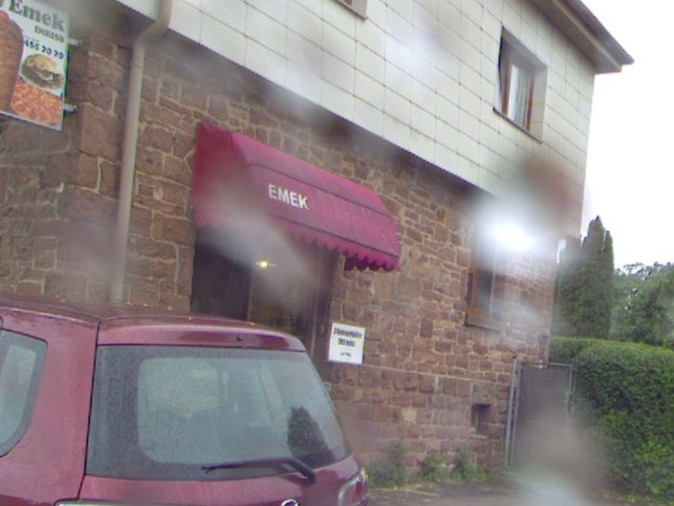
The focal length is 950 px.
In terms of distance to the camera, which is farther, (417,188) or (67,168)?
(417,188)

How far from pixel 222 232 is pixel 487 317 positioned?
572 centimetres

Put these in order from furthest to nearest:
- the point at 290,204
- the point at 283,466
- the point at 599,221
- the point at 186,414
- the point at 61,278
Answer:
the point at 599,221 > the point at 290,204 > the point at 61,278 > the point at 186,414 > the point at 283,466

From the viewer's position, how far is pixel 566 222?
49.2 ft

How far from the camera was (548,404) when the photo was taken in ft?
43.9

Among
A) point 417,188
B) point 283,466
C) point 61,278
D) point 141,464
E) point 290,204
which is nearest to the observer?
point 141,464

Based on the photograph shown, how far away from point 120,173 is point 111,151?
0.17 metres

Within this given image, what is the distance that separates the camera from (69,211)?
7.94 metres

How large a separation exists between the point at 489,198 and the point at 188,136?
571 centimetres

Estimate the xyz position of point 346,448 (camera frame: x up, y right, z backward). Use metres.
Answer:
(-0.73, 0.04, -3.69)

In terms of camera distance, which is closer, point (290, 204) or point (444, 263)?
point (290, 204)

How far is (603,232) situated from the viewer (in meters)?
39.2

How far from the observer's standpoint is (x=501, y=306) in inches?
548

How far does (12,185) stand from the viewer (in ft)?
27.5

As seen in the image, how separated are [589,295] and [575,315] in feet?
3.44

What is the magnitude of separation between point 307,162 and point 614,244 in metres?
31.3

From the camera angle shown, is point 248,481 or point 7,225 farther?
point 7,225

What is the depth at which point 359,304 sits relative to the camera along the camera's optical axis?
10957 mm

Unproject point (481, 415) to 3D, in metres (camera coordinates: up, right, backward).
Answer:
(-2.25, 2.09, -13.48)

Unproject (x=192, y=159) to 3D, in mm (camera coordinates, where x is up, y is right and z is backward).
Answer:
(762, -1245, -8863)

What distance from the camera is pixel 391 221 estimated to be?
10173mm

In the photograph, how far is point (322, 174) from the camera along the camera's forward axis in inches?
381

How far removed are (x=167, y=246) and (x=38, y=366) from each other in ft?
17.3
